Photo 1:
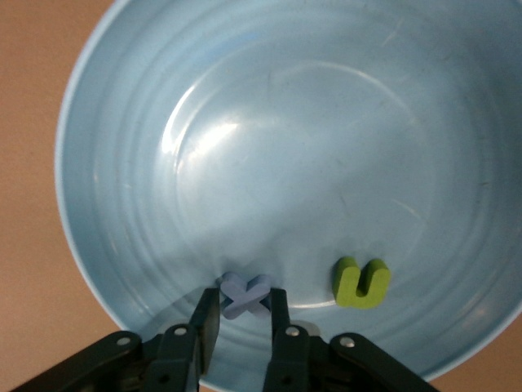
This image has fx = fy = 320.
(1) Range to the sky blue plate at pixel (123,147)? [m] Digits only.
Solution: 0.136
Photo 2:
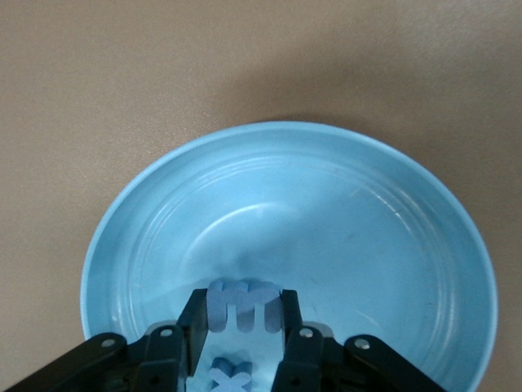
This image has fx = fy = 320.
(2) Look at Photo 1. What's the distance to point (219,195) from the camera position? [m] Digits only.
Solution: 0.146
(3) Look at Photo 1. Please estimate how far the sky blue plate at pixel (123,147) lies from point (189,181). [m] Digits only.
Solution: 0.032
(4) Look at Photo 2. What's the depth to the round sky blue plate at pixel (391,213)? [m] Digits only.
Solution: 0.156
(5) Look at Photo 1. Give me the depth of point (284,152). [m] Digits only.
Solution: 0.138
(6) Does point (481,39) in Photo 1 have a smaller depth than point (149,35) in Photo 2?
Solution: yes
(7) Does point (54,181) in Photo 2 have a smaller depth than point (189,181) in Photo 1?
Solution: no
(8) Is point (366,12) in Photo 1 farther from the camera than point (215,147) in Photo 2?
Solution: no
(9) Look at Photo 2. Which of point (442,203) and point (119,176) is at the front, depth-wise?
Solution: point (442,203)
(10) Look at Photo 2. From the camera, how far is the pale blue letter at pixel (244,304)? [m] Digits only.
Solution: 0.152
